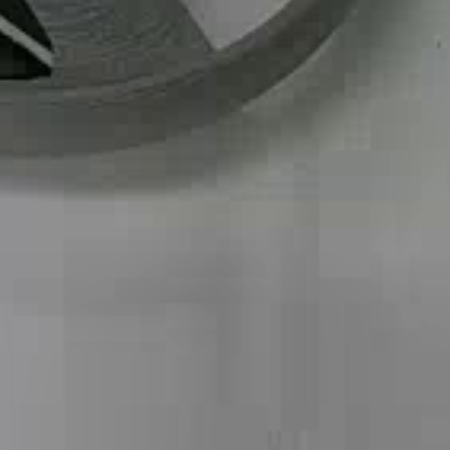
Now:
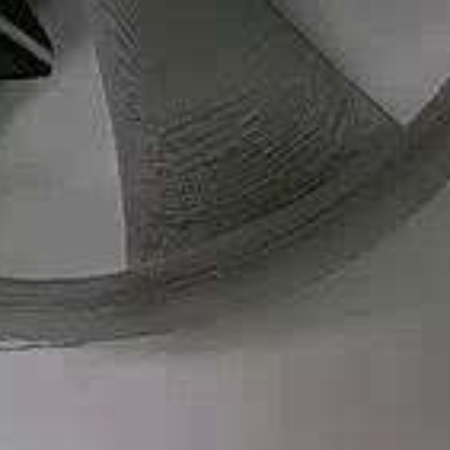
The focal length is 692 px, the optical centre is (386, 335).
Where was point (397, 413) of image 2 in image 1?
[163, 272]
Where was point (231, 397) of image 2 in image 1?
[23, 228]
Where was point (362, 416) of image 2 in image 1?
[133, 268]
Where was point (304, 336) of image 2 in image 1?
[99, 194]
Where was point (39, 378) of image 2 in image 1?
out of view
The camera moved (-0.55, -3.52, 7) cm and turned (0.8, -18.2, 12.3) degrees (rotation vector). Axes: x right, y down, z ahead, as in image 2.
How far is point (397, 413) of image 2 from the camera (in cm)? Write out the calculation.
In image 1: (163, 272)
Lens distortion: small
Corrected for the turn = (163, 272) rotated by (-0.8, 18.2, -12.3) degrees = (382, 308)
Parallax in y = 308 − 413 = -105 px
Pixels from centre = 308 − 335 = -27 px
Depth = (focal length × move down − pixels from centre × move ahead) / parallax = (692 × (-3.52) − (-27) × 7) / (-105) = (-2435.84 − (-189)) / (-105) = -2246.84 / (-105) = 21.4 cm
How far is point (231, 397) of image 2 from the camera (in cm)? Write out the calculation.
In image 1: (23, 228)
Lens distortion: small
Corrected for the turn = (23, 228) rotated by (-0.8, 18.2, -12.3) degrees = (258, 298)
Parallax in y = 298 − 397 = -99 px
Pixels from centre = 298 − 335 = -37 px
Depth = (focal length × move down − pixels from centre × move ahead) / parallax = (692 × (-3.52) − (-37) × 7) / (-99) = (-2435.84 − (-259)) / (-99) = -2176.84 / (-99) = 22.0 cm
